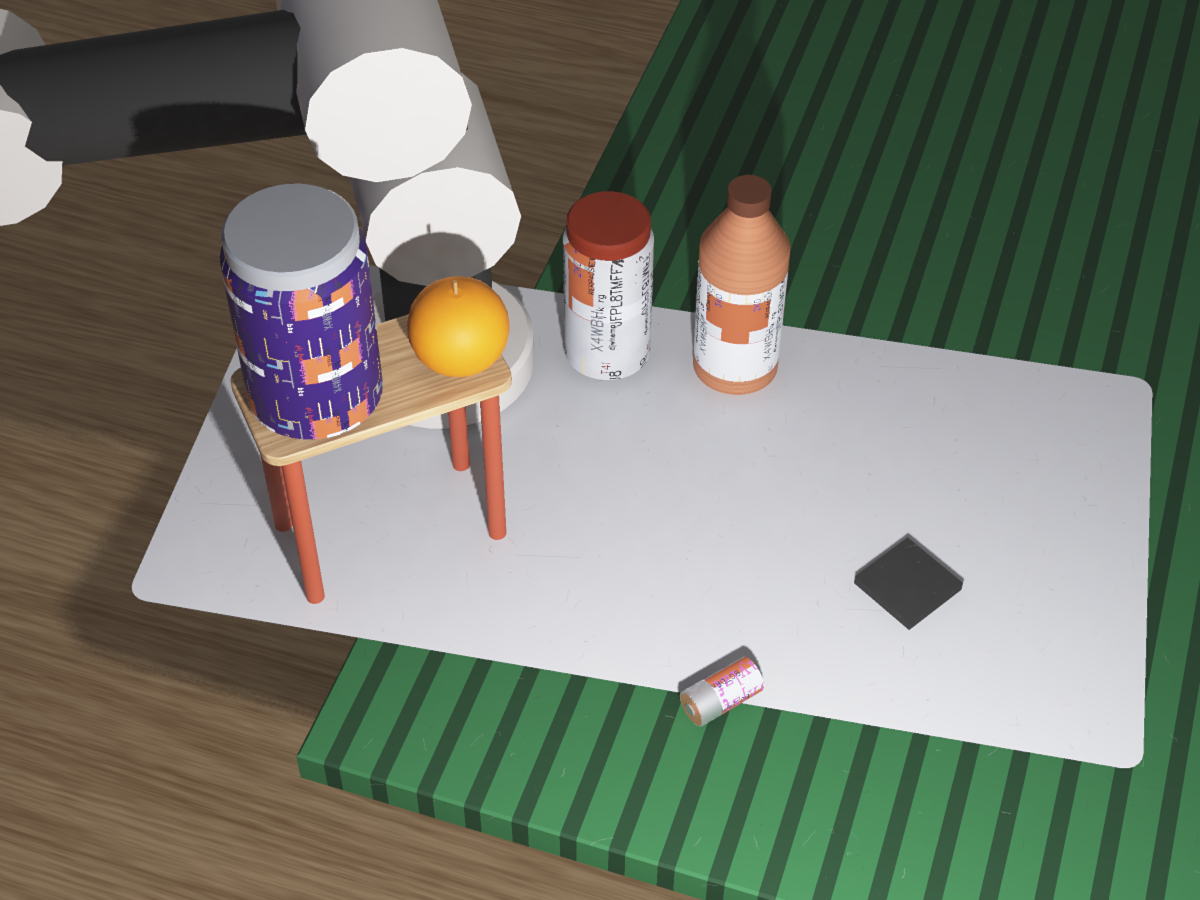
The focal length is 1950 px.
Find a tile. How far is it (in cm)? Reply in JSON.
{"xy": [908, 583], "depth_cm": 134.2}
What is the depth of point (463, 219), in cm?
130.2
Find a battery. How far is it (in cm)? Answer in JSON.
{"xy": [721, 691], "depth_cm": 126.4}
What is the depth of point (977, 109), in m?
1.682
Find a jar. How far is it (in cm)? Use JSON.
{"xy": [302, 310], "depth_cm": 113.2}
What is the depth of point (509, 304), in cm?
147.7
